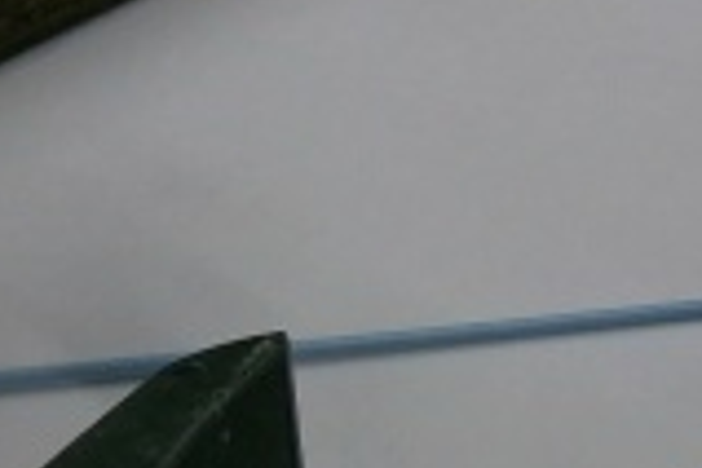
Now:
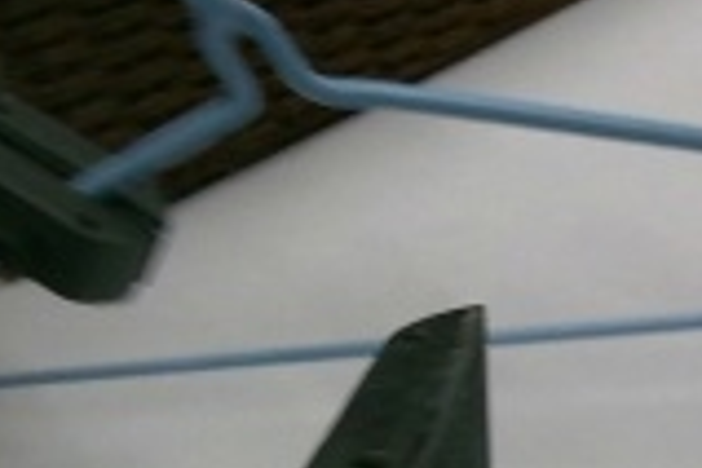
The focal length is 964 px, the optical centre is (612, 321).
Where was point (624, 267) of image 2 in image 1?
[401, 159]
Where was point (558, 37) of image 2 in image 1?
out of view
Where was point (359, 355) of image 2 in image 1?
[119, 264]
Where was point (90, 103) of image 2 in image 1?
out of view
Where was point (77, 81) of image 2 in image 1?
out of view
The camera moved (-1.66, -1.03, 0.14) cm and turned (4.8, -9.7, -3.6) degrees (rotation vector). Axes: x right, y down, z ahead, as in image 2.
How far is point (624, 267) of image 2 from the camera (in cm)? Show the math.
Match in image 1: (401, 159)
Lens distortion: small
With the camera's turn undone = (401, 159) rotated by (-4.8, 9.7, 3.6) degrees = (576, 236)
Shift in x = 576 - 624 = -48 px
Pixels from centre = 576 - 612 = -36 px
Depth = (focal length * move right - pixels from centre * move ahead) / shift = (964 * (-1.66) - (-36) * 0.14) / (-48) = (-1600.24 - (-5.04)) / (-48) = -1595.2 / (-48) = 33.2 cm
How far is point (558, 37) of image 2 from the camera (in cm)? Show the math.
Match in image 1: out of view, so can't triangulate
Estimated depth ≈ 46.1 cm
